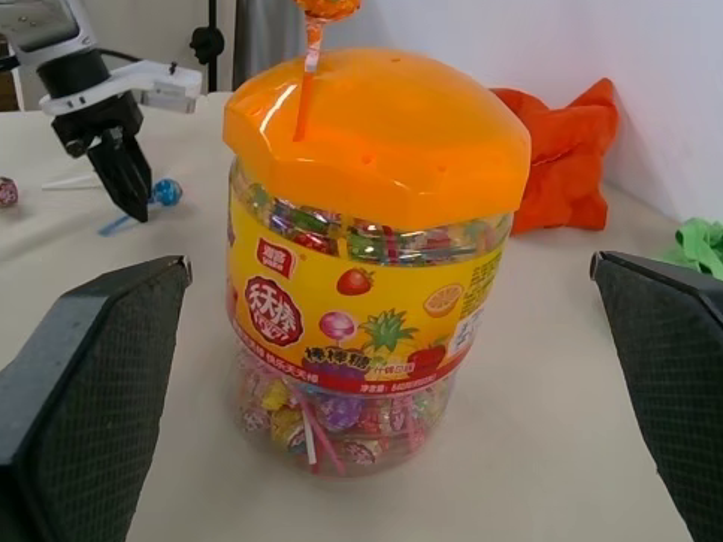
### Roughly how much farther back than the spot at pixel column 441, row 145 is the spot at pixel column 596, row 227? (Unit: centimetres) Leave out the unit.
40.0

### Which sits further from the lens, the spot at pixel column 42, row 26 or the spot at pixel column 130, row 366?
spot at pixel column 42, row 26

### the spot at pixel column 424, row 478 vs the spot at pixel column 268, row 79, which is further away
spot at pixel column 424, row 478

### i need the depth for the spot at pixel column 96, row 436
(Unit: centimetres) Leave out the unit.
6.8

### What's the distance between the spot at pixel column 596, row 227 and the spot at pixel column 130, row 366? (Unit: centimetres) Leave out the unit.
63.4

